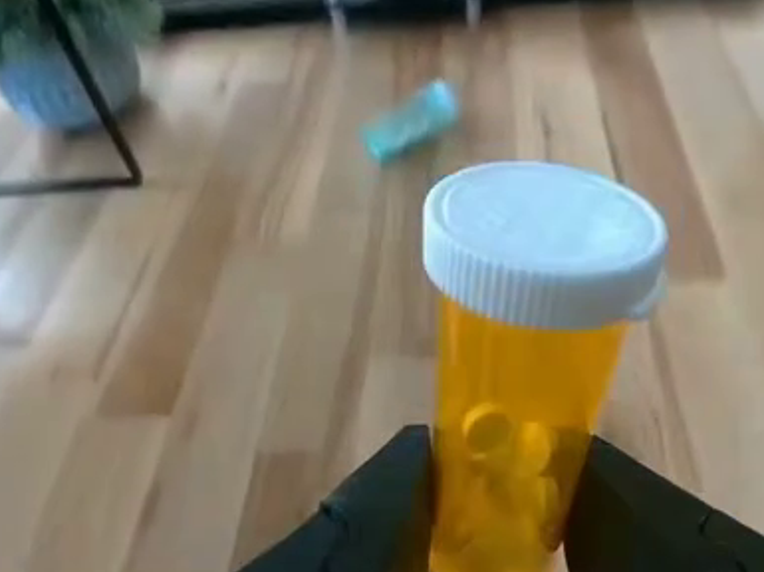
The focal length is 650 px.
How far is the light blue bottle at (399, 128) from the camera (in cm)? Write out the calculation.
True size ≈ 6.7 cm
Endpoints: (367, 148), (455, 95)
Apparent size = √((455 − 367)² + (148 − 95)²) = 103 px
Depth = focal length × true size / apparent size = 650 × 6.7 / 103 = 42.3 cm
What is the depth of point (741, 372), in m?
0.28
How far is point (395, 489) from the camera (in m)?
0.08
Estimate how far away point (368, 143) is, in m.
0.40
